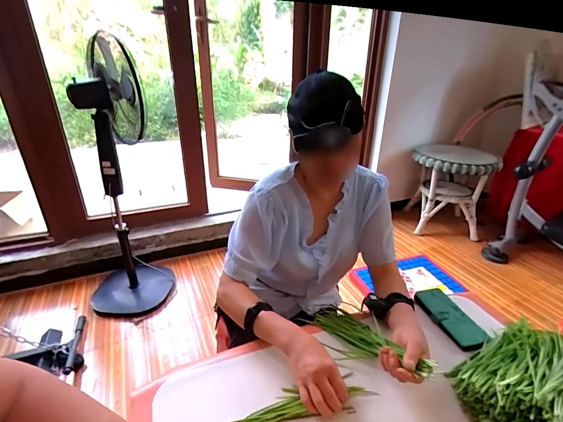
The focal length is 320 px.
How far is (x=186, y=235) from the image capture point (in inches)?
83.14

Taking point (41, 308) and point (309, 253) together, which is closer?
point (309, 253)

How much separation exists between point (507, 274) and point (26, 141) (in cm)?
311.6

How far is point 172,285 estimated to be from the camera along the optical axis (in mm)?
1823

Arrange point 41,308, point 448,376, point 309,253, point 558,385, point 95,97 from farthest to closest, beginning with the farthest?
1. point 41,308
2. point 95,97
3. point 309,253
4. point 448,376
5. point 558,385

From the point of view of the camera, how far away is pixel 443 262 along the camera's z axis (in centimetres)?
246.9

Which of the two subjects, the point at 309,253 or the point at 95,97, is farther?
the point at 95,97

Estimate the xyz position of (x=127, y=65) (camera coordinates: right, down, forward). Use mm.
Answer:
(-609, -576, 1263)

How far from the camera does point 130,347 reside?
1.546m

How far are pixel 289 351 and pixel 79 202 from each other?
1.762m

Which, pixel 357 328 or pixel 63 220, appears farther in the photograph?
pixel 63 220

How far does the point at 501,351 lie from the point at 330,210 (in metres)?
0.440

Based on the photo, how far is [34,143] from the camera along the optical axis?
168.6cm

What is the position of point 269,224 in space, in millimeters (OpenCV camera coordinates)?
(-28, 33, 756)

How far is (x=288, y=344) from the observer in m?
0.566

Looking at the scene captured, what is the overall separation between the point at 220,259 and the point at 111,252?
63.9 centimetres

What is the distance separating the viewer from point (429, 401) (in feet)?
1.831

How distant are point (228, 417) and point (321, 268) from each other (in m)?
0.384

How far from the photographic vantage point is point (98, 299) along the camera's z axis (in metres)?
1.760

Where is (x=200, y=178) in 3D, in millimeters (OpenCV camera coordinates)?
(-544, -220, 2146)

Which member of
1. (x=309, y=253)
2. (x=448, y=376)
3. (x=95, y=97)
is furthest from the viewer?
(x=95, y=97)

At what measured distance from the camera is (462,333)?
0.679 metres

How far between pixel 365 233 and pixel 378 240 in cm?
3.8
